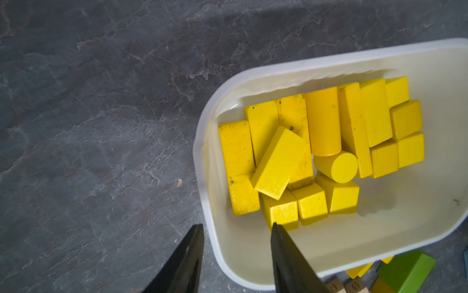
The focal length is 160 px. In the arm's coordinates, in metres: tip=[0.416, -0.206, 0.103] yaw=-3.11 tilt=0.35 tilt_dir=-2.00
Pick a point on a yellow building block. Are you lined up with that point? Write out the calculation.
Yellow building block: at (234, 132)
Where the gripper would land: (224, 181)
Gap right in the picture ≈ 0.010 m
Gap up in the picture ≈ 0.049 m
Picture right, in the arm's axes = (cos(yaw), sin(yaw)) = (cos(-3.11), sin(-3.11)) = (-1.000, -0.032)
Picture up, in the arm's axes = (-sin(yaw), cos(yaw)) = (0.032, -1.000)
Move = gap right × picture right + gap up × picture up = 0.010 × (-1.000, -0.032) + 0.049 × (0.032, -1.000) = (-0.008, -0.049) m
New position = tip + move = (0.416, -0.206) + (-0.008, -0.049) = (0.408, -0.255) m
Length of the move = √((-0.008)² + (-0.049)²) = 0.050 m
Lined up (within 0.02 m)? 0.050 ≥ 0.02, so no
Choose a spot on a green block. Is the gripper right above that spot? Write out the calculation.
Green block: at (405, 274)
Where the gripper would land: (224, 181)
Gap right in the picture ≈ 0.231 m
Gap up in the picture ≈ -0.127 m
Picture right, in the arm's axes = (cos(yaw), sin(yaw)) = (cos(-3.11), sin(-3.11)) = (-1.000, -0.032)
Picture up, in the arm's axes = (-sin(yaw), cos(yaw)) = (0.032, -1.000)
Move = gap right × picture right + gap up × picture up = 0.231 × (-1.000, -0.032) + (-0.127) × (0.032, -1.000) = (-0.235, 0.120) m
New position = tip + move = (0.416, -0.206) + (-0.235, 0.120) = (0.181, -0.086) m
Length of the move = √((-0.235)² + 0.120²) = 0.264 m
Lined up (within 0.02 m)? 0.264 ≥ 0.02, so no
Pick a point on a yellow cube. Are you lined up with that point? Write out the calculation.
Yellow cube: at (407, 121)
Where the gripper would land: (224, 181)
Gap right in the picture ≈ 0.180 m
Gap up in the picture ≈ 0.057 m
Picture right, in the arm's axes = (cos(yaw), sin(yaw)) = (cos(-3.11), sin(-3.11)) = (-1.000, -0.032)
Picture up, in the arm's axes = (-sin(yaw), cos(yaw)) = (0.032, -1.000)
Move = gap right × picture right + gap up × picture up = 0.180 × (-1.000, -0.032) + 0.057 × (0.032, -1.000) = (-0.178, -0.063) m
New position = tip + move = (0.416, -0.206) + (-0.178, -0.063) = (0.238, -0.269) m
Length of the move = √((-0.178)² + (-0.063)²) = 0.189 m
Lined up (within 0.02 m)? 0.189 ≥ 0.02, so no
